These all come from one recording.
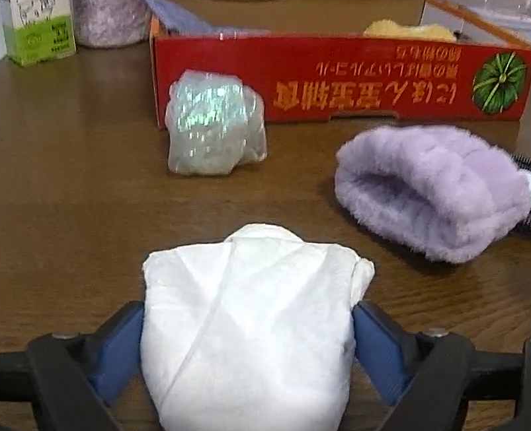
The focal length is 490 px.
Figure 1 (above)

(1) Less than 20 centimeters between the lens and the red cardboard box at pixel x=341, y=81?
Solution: no
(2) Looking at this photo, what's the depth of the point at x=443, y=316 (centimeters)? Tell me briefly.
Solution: It's 20.8 centimeters away.
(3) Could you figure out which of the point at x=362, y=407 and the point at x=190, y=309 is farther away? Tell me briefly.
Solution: The point at x=362, y=407 is deeper.
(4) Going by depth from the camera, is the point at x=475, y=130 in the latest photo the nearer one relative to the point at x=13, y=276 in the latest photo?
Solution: no
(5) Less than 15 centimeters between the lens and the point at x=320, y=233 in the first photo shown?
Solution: no
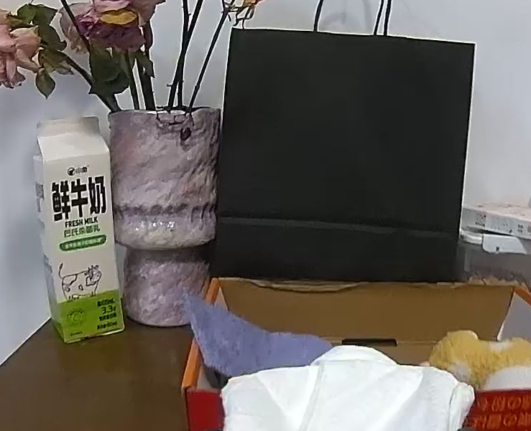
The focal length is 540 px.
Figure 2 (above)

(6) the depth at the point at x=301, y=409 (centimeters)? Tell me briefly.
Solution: 14.3 centimeters from the camera.
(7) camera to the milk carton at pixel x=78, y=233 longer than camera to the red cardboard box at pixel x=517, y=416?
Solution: yes
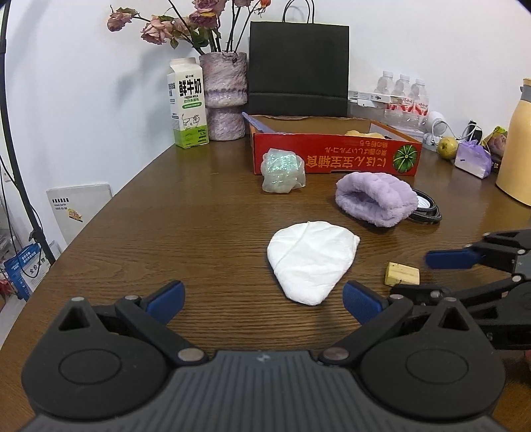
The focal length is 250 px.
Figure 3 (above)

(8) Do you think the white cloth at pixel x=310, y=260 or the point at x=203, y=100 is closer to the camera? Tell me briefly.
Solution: The white cloth at pixel x=310, y=260 sits closer.
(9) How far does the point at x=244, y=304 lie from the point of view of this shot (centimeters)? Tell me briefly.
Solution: The point at x=244, y=304 sits about 18.7 centimeters away.
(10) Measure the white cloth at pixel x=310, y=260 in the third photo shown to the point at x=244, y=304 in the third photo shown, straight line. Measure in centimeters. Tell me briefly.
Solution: It comes to 6.7 centimeters.
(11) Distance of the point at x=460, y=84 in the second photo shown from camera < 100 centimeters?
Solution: yes
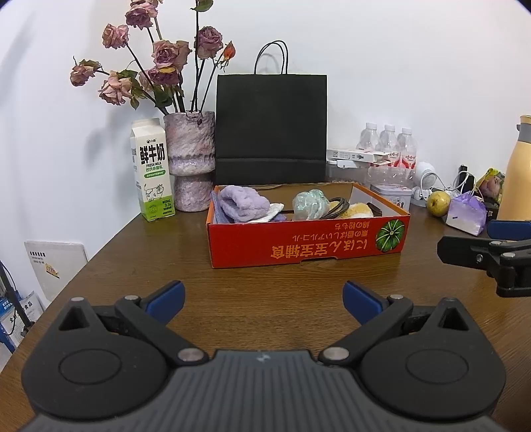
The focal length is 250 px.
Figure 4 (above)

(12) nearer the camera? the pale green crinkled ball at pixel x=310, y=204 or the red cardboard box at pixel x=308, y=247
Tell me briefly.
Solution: That's the red cardboard box.
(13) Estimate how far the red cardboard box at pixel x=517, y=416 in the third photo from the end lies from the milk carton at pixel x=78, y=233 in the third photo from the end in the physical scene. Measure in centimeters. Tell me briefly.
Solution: It's about 44.0 centimeters.
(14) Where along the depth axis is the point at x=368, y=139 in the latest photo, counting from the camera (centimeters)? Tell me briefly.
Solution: 60.7 centimeters.
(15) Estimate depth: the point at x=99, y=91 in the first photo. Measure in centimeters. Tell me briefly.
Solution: The depth is 42.8 centimeters.
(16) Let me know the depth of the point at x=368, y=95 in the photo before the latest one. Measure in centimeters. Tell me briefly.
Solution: Looks like 54.3 centimeters.
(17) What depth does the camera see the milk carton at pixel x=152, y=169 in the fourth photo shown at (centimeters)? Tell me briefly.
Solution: The milk carton at pixel x=152, y=169 in the fourth photo shown sits about 50.2 centimeters away.
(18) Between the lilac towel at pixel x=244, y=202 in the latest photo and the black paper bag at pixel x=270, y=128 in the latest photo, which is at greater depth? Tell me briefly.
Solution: The black paper bag is the farther one.
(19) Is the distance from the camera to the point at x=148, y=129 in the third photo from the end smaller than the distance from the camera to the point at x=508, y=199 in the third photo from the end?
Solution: yes
